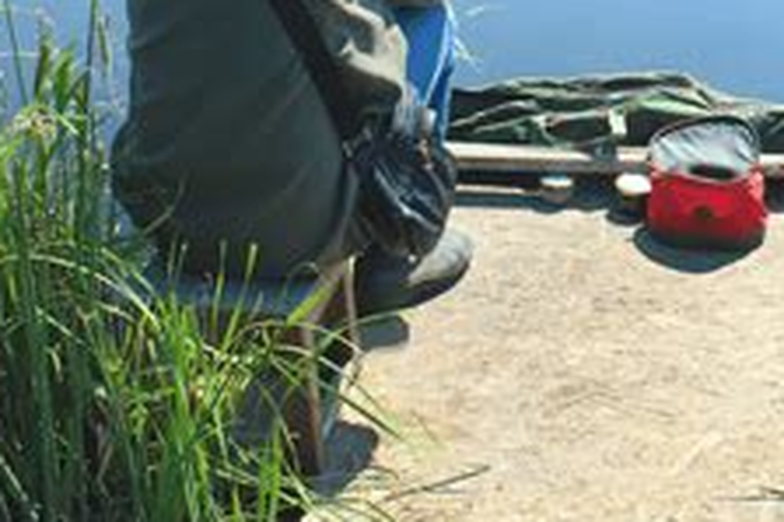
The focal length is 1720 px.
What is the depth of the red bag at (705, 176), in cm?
380.7
